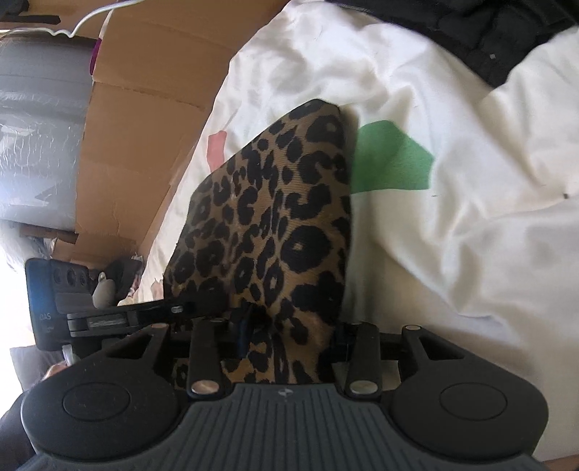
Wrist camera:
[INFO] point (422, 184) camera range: 11.7 cm
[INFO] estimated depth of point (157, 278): 43.9 cm
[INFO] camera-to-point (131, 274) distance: 67.8 cm
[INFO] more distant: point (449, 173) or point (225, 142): Point (225, 142)
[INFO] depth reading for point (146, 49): 26.4 cm
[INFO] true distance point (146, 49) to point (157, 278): 37.7 cm
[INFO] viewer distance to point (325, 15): 16.9 cm
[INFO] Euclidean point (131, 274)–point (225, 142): 57.8 cm
